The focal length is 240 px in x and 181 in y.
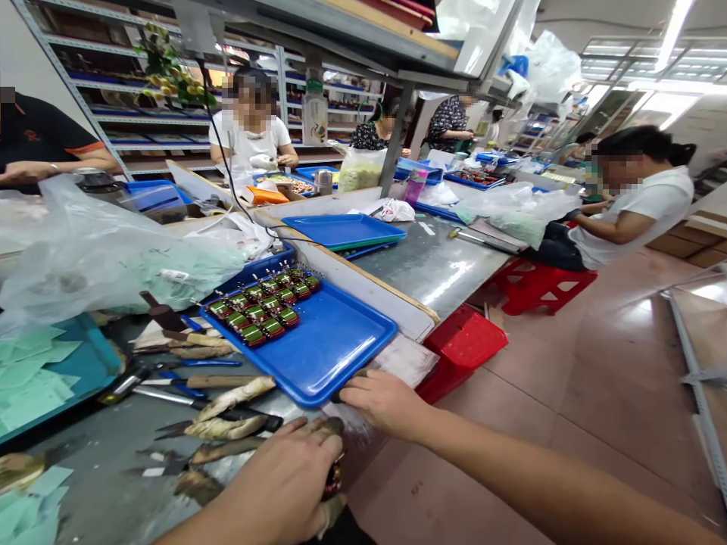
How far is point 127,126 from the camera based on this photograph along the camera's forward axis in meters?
1.655

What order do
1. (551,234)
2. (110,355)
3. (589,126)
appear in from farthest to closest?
(589,126) → (551,234) → (110,355)

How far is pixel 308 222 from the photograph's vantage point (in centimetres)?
83.0

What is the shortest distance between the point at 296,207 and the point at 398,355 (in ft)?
1.990

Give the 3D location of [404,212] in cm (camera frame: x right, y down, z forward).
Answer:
(16.1, -31.3, 93.2)

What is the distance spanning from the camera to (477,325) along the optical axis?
89.9 centimetres

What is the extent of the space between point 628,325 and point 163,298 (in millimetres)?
2874

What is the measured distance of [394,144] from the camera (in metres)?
0.826

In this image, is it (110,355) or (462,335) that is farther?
(462,335)

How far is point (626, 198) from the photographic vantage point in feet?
3.339

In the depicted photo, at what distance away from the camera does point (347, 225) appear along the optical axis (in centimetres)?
85.3

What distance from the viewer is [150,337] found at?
425 millimetres

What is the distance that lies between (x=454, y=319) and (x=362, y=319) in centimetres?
53.3

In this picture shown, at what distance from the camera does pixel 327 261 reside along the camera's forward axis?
1.794 ft

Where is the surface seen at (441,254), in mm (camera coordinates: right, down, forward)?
(263, -81, 808)

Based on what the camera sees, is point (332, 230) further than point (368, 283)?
Yes

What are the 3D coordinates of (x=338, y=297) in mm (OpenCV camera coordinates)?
(-59, 78, 571)

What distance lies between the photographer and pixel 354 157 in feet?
2.861

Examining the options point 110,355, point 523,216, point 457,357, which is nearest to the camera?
point 110,355

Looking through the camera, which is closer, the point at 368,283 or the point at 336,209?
the point at 368,283

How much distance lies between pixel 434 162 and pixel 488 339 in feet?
4.326

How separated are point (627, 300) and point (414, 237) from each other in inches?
93.61

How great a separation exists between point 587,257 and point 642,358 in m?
1.135
